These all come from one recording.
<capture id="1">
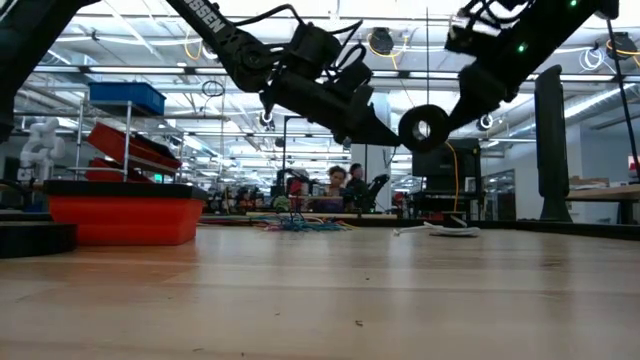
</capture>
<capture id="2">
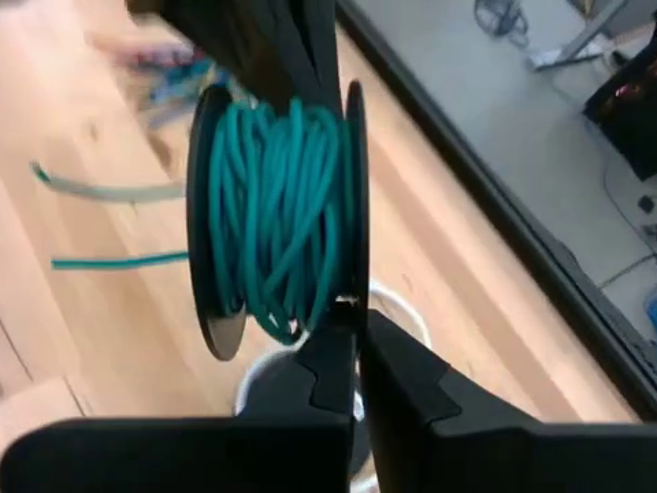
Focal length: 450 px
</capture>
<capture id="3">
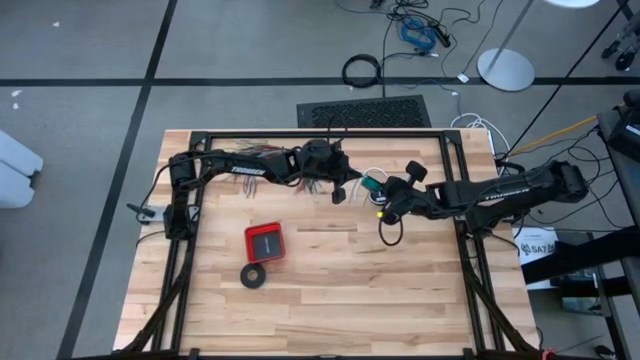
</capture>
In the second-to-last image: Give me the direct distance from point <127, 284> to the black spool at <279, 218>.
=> around 182mm
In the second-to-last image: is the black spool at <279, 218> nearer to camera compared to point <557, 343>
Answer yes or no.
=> yes
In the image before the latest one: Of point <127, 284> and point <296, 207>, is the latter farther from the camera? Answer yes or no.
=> no
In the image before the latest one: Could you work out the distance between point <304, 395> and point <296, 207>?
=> around 43mm
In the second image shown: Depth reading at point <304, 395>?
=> around 63mm
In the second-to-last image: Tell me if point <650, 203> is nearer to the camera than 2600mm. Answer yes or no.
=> yes
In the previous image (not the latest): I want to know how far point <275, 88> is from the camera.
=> around 143mm
